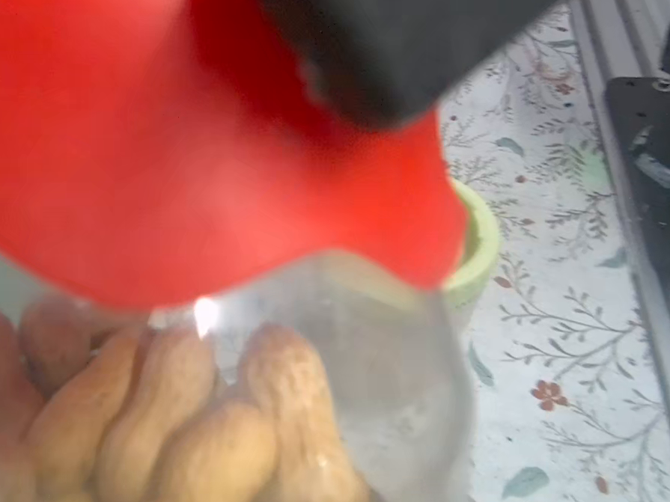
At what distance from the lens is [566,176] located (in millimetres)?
503

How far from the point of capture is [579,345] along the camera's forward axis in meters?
0.414

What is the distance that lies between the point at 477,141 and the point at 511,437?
9.87 inches

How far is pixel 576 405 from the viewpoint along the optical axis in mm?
387

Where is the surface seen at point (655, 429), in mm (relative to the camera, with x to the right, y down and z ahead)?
(172, 96, 385)

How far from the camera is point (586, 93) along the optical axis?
0.569 m

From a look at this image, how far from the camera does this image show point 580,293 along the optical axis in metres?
0.439

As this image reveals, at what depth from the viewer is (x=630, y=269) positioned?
45.5 centimetres

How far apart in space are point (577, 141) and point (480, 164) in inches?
3.24

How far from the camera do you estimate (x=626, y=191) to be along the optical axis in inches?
19.65

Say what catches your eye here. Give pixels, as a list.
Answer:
- clear jar (362,382)

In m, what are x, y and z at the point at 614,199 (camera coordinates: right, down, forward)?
(0.201, -0.040, 0.493)

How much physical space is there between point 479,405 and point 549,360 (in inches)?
2.28

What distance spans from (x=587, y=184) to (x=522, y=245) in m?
0.084

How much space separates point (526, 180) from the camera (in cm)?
49.8
